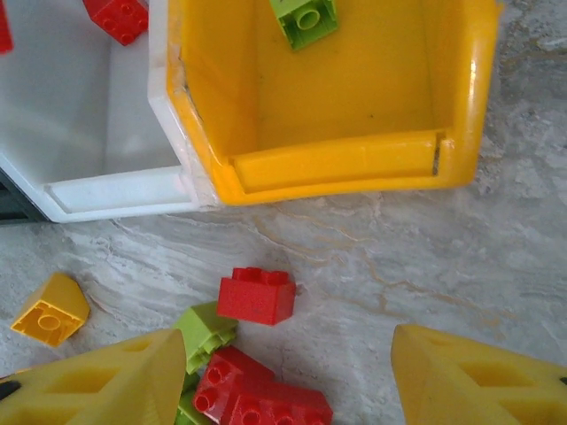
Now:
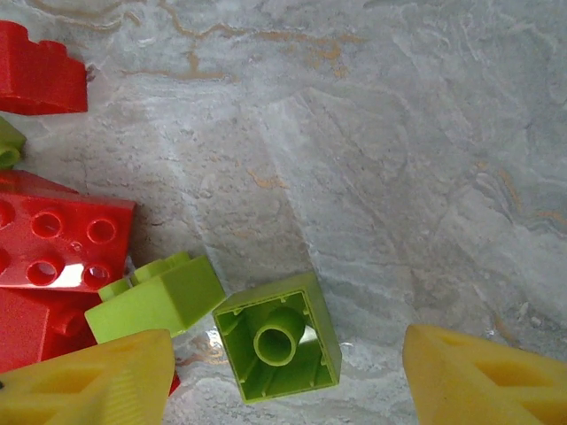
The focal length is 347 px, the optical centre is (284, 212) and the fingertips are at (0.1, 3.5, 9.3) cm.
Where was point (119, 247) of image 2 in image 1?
out of view
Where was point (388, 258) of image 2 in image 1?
out of view
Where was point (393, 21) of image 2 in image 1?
[543, 311]
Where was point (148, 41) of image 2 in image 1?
[348, 278]
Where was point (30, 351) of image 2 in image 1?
out of view
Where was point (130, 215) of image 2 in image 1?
[330, 417]
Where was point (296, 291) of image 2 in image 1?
out of view
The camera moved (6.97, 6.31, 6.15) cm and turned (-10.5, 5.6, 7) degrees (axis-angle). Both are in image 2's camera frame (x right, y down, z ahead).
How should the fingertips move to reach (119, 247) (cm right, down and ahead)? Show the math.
In image 1: out of view, so can't triangulate
Depth by eye ≈ 12.3 cm
Right of the camera = (x − centre x) × depth / focal length = (119 − 284) × 12.3 / 347 = -5.8 cm
Down from the camera = (y − centre y) × depth / focal length = (247 − 212) × 12.3 / 347 = 1.2 cm
Offset = (right, down, depth) − fingertips = (-5.8, 1.2, 12.3) − (0.1, 3.5, 9.3) = (-5.9, -2.3, 3.0) cm
Between the fingers? no
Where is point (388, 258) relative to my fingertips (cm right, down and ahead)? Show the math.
In image 1: out of view, so can't triangulate
Depth by eye ≈ 11.8 cm
Right of the camera = (x − centre x) × depth / focal length = (388 − 284) × 11.8 / 347 = 3.5 cm
Down from the camera = (y − centre y) × depth / focal length = (258 − 212) × 11.8 / 347 = 1.6 cm
Offset = (right, down, depth) − fingertips = (3.5, 1.6, 11.8) − (0.1, 3.5, 9.3) = (3.4, -1.9, 2.5) cm
Between the fingers? no
